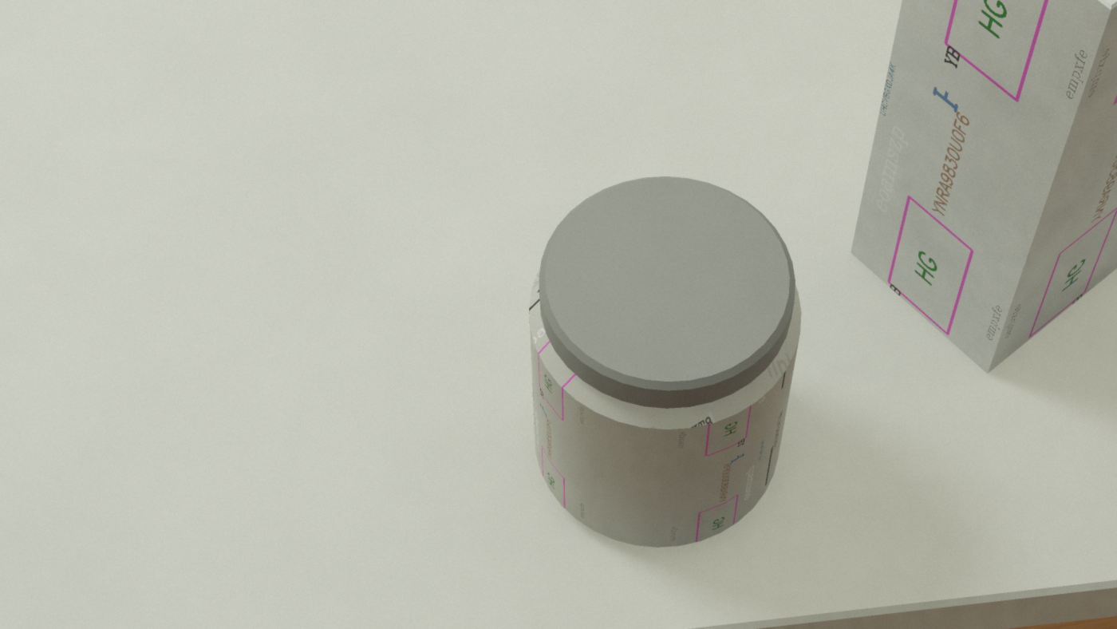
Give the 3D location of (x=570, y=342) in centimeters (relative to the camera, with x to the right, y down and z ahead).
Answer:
(0.4, 0.9, 60.6)

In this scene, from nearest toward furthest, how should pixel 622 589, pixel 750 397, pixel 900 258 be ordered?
1. pixel 750 397
2. pixel 622 589
3. pixel 900 258

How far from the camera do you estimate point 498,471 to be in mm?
706

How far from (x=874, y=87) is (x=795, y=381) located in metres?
0.145

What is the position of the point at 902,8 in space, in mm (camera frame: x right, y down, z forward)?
(111, -99, 634)

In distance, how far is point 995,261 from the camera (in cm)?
67.7

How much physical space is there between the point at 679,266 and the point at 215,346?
0.204m

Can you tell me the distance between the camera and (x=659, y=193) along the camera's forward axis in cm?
63.5

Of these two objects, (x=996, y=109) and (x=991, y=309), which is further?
(x=991, y=309)

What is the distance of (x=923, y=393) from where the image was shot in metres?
0.721

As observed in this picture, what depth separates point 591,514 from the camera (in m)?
0.676

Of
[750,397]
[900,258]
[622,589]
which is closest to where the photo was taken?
[750,397]

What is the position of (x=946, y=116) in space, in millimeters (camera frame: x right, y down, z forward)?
(128, -66, 650)

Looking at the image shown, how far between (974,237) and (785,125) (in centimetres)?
13.1

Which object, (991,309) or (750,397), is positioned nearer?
(750,397)

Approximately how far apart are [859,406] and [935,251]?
0.208 ft

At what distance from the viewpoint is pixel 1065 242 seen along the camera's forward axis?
26.71 inches

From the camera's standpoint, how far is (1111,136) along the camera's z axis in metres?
0.633

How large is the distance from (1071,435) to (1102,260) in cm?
6.7

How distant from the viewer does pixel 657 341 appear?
0.605 m

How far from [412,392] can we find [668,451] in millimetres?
135

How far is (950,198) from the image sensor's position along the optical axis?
2.219 feet
